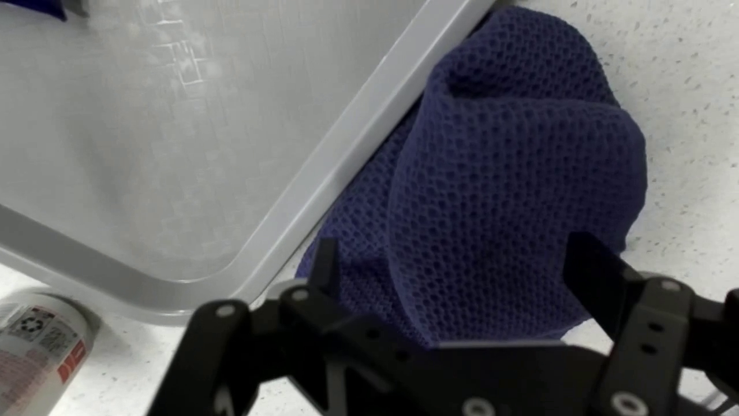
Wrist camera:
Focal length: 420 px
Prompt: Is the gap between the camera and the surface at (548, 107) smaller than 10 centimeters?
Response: no

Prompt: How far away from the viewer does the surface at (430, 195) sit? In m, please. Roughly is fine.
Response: 0.16 meters

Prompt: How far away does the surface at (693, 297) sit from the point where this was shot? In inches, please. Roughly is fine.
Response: 4 inches

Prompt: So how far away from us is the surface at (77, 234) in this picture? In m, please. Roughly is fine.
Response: 0.22 meters

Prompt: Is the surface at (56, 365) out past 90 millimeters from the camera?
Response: yes

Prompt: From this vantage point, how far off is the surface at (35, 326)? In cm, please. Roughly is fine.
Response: 22 centimeters

